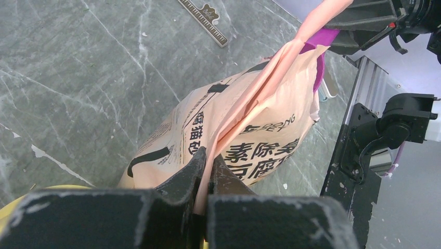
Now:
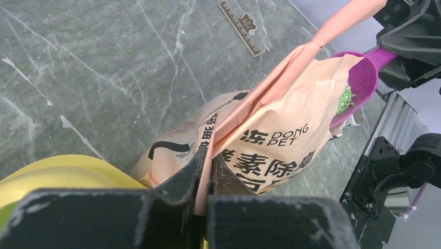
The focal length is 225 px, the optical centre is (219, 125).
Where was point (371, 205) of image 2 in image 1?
[356, 171]
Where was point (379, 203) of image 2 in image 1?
[364, 168]
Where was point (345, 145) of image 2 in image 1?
[325, 118]
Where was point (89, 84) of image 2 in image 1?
[55, 107]
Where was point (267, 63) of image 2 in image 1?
[236, 51]
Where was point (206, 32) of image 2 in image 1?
[169, 30]
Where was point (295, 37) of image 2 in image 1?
[260, 18]
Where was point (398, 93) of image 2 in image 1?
[368, 58]
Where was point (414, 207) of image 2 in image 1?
[396, 165]
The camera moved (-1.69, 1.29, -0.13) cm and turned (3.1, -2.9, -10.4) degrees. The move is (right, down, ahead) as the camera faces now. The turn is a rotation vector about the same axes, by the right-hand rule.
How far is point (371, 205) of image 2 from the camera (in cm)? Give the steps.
In image 1: (356, 171)
Lens distortion: small
Corrected for the turn = (356, 171) rotated by (-3.1, 2.9, 10.4) degrees = (362, 212)
Shift in x = 362 - 371 = -9 px, too small to triangulate
Estimated depth ≈ 43.8 cm
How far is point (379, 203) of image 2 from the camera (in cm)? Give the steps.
In image 1: (364, 168)
Lens distortion: small
Corrected for the turn = (364, 168) rotated by (-3.1, 2.9, 10.4) degrees = (371, 210)
Shift in x = 371 - 379 = -8 px, too small to triangulate
Estimated depth ≈ 45.4 cm
